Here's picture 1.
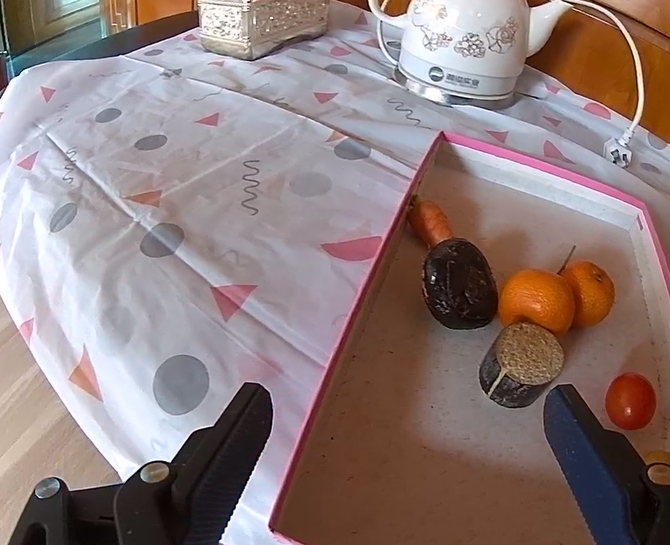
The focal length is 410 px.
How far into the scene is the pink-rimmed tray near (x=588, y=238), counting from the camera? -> ~26.8 centimetres
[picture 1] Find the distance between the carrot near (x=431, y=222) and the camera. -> ~24.0 centimetres
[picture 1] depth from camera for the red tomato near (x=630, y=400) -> ~15.5 centimetres
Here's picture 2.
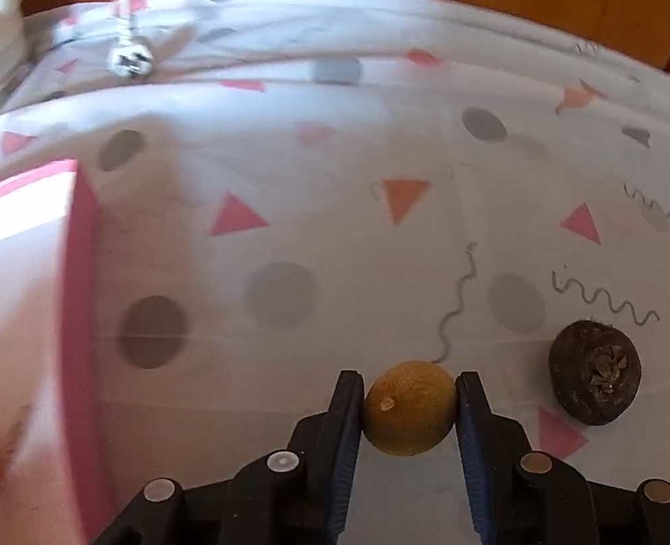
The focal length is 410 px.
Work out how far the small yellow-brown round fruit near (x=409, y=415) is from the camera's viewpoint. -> ~10.2 centimetres
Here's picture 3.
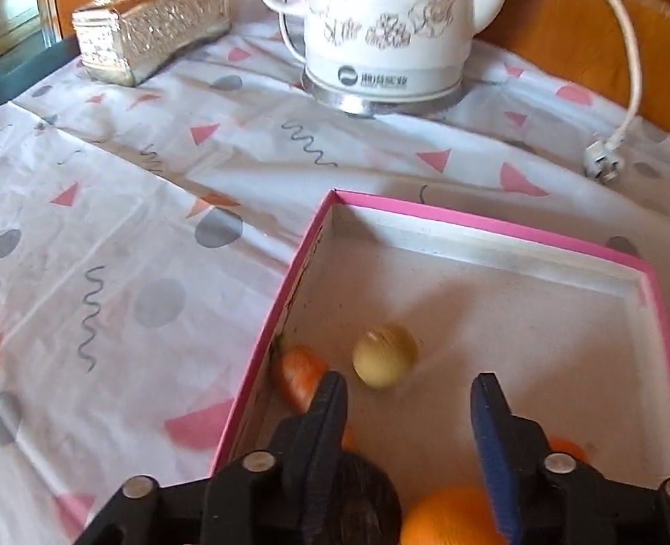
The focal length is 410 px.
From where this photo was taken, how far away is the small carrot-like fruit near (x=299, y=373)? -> ~15.6 centimetres
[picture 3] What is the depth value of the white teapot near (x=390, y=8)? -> ~25.3 centimetres
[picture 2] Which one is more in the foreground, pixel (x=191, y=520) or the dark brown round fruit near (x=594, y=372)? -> Pixel (x=191, y=520)
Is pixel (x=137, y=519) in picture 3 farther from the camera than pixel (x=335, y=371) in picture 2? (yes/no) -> No
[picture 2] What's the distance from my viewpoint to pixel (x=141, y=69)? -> ~24.8 centimetres
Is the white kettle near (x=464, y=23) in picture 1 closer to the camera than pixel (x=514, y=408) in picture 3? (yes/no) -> No
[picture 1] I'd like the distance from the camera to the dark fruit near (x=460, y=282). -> ~19.2 centimetres
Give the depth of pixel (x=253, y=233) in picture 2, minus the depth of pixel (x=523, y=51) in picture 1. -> -19.6 centimetres
